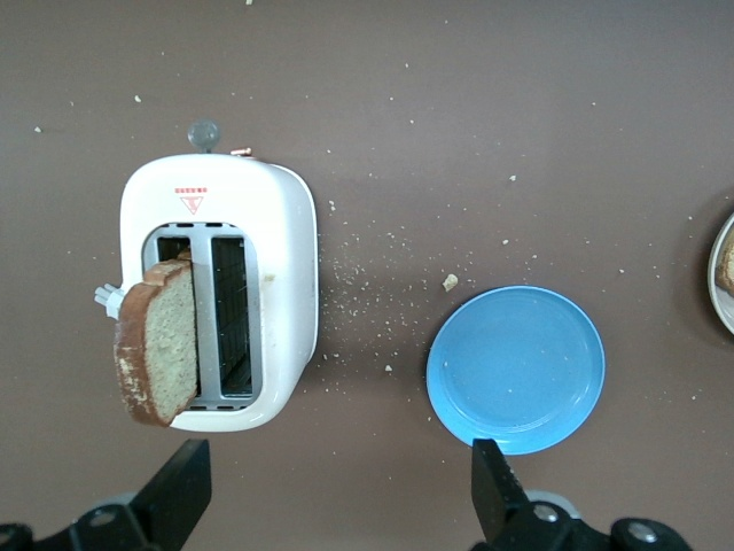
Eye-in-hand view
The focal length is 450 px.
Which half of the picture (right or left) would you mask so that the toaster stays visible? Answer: right
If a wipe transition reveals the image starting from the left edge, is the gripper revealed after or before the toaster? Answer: after
